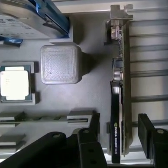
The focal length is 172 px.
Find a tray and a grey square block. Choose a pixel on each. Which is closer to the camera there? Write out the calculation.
Tray: at (89, 90), depth ≈ 26.3 cm
Grey square block: at (60, 64), depth ≈ 12.4 cm
Depths: 12.4 < 26.3
Answer: grey square block
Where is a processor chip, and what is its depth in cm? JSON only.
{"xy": [14, 82], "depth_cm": 24.8}
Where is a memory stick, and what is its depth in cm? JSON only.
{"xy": [38, 119], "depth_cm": 25.2}
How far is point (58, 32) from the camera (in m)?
0.216
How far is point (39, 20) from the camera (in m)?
0.161
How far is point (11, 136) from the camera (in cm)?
26.1
